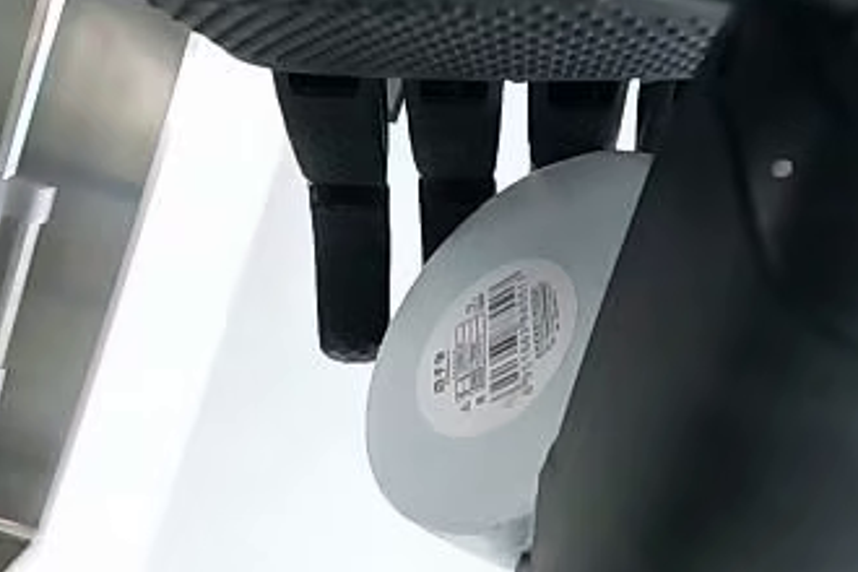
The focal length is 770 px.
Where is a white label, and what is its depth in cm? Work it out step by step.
Position in the image: (503, 339)
Edge pixels: (432, 422), (562, 273)
Size in pixels = sqrt((562 - 432)^2 + (422 - 273)^2) = 198 px
Real size: about 2.9 cm
Distance = focal length * real size / size in pixels = 770 * 2.9 / 198 = 11.3 cm
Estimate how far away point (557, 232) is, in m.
0.115
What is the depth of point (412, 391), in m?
0.120
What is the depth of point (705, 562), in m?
0.051
